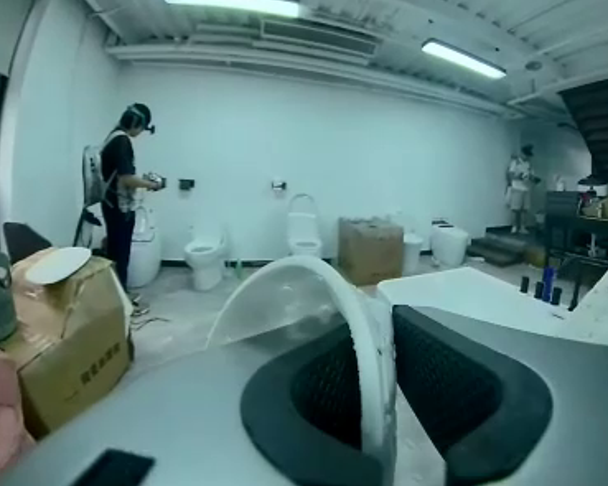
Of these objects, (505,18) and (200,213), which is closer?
(505,18)

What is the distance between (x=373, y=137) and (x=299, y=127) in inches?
41.10

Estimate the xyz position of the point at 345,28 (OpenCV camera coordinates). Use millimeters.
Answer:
(293, -2287, 2075)

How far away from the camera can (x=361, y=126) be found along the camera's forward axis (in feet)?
10.274

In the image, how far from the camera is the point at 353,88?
117.50 inches

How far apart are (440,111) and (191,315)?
4.207m

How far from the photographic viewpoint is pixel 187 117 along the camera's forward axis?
2.941m

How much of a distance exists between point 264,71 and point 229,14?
0.822 metres

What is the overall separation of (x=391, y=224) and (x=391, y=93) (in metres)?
1.970

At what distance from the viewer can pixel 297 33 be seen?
2176mm

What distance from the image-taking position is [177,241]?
10.768 ft

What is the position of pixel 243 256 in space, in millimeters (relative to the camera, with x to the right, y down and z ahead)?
(-783, 177, 3407)

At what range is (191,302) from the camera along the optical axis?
2.536 m

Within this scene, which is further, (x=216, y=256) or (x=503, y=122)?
(x=503, y=122)

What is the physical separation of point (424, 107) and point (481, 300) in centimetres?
325.2

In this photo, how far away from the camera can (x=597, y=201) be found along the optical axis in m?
1.651

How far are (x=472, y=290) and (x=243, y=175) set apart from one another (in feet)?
9.252

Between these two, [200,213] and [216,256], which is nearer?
[216,256]

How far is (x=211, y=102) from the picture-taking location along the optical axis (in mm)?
2919

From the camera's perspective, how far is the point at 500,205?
11.979 feet

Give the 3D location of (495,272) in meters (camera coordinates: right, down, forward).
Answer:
(2.436, 0.522, 2.705)
